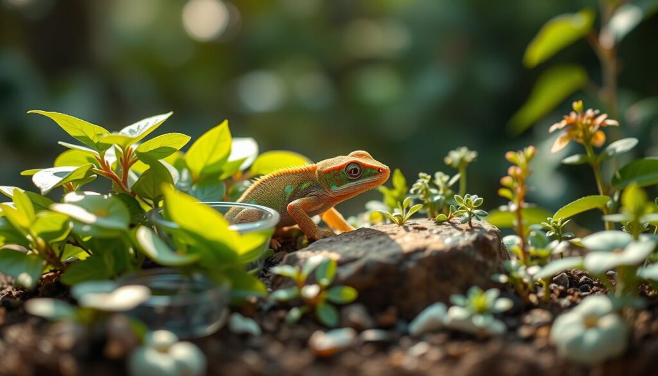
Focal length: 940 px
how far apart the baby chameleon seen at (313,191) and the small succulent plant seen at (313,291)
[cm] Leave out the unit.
12.5
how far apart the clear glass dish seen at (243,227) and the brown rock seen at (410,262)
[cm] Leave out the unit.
6.6
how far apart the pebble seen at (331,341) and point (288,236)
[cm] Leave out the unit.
15.0
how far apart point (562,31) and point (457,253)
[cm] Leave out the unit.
21.0
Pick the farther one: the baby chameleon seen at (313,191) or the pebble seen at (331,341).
baby chameleon
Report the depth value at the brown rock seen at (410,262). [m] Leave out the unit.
0.365
